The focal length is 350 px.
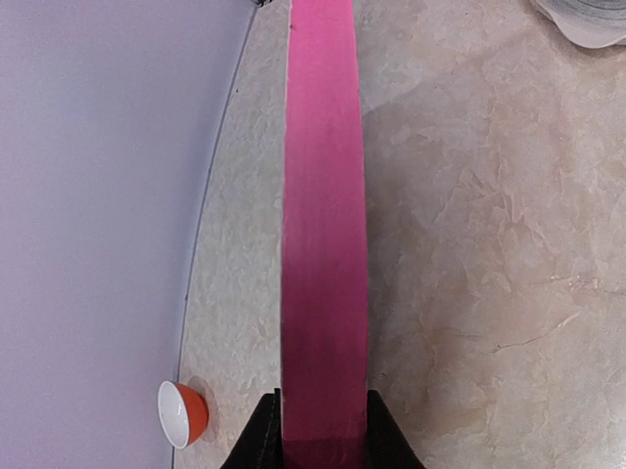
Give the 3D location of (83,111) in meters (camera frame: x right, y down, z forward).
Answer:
(-0.366, -0.196, 0.441)

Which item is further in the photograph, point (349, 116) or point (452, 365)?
point (452, 365)

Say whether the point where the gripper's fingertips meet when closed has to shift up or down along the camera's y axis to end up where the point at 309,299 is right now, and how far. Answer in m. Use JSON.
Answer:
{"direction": "up", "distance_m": 0.036}

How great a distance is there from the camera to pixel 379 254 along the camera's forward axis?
333 millimetres

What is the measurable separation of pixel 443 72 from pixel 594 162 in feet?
0.564

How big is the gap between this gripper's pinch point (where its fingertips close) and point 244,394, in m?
0.403

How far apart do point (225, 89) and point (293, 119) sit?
0.612 meters

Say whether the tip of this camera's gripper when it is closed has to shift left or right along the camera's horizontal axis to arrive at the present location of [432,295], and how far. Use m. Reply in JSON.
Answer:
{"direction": "right", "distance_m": 0.103}

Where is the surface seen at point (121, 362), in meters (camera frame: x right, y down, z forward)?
(-0.350, 0.231, 0.534)

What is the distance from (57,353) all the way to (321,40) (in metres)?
0.616

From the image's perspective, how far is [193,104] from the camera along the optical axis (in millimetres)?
577

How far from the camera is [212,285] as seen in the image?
1.747 feet

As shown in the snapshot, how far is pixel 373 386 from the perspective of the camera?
314 millimetres

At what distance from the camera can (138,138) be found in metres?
0.516

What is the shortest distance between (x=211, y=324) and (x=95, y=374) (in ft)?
0.826

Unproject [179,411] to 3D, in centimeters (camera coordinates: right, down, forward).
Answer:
(-23.3, 30.6, 51.4)

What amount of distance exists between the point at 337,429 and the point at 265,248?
1.266 ft

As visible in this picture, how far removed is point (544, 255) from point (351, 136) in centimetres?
22.2

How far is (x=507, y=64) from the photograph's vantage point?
25.9 cm

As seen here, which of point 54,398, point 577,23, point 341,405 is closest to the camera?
point 341,405

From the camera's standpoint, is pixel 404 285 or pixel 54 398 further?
pixel 54 398

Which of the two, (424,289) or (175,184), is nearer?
(424,289)

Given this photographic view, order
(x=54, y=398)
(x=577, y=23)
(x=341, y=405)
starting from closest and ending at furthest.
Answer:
(x=341, y=405)
(x=577, y=23)
(x=54, y=398)

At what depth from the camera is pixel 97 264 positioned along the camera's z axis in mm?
493

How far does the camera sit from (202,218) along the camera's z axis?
58.4 cm

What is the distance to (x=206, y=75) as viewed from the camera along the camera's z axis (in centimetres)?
58.6

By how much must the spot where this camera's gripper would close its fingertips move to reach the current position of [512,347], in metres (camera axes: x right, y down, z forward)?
(0.155, 0.038, 0.138)
